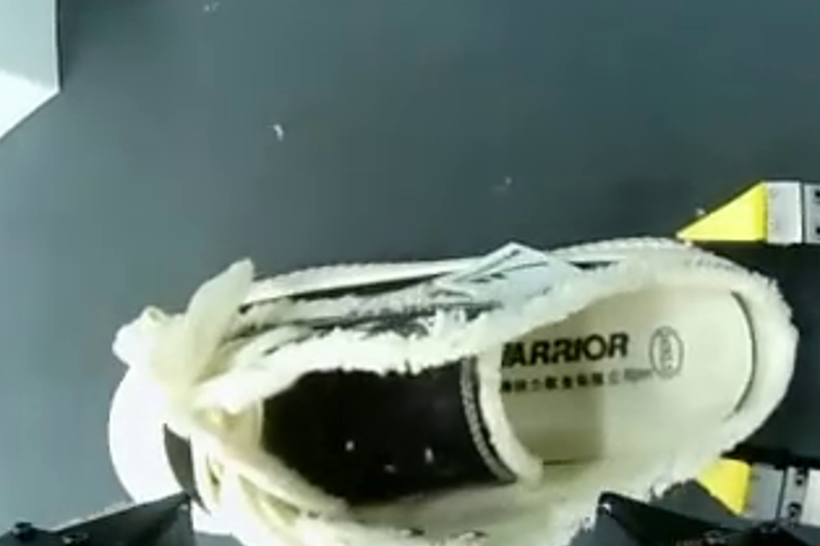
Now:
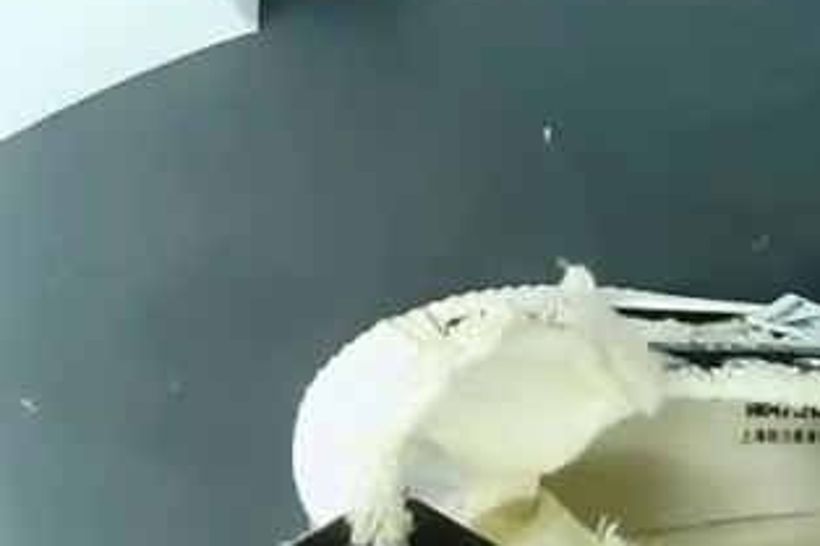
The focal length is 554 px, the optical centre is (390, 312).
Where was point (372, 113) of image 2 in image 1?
[147, 144]
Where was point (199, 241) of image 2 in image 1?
[49, 283]
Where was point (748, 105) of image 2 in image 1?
[489, 39]
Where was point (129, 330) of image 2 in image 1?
[19, 365]
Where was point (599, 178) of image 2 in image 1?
[335, 156]
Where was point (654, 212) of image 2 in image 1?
[391, 176]
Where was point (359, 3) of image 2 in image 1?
[130, 42]
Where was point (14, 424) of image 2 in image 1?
out of view
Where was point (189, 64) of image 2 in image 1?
[17, 130]
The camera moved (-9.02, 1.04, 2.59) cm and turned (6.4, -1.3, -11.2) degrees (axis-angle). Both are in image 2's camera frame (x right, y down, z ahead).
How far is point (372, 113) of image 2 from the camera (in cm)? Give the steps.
Match in image 1: (147, 144)
Lens distortion: too large to triangulate
Depth by eye ≈ 23.0 cm
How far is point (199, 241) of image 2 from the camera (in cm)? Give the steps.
Match in image 1: (49, 283)
Lens distortion: too large to triangulate
Depth by eye ≈ 24.3 cm
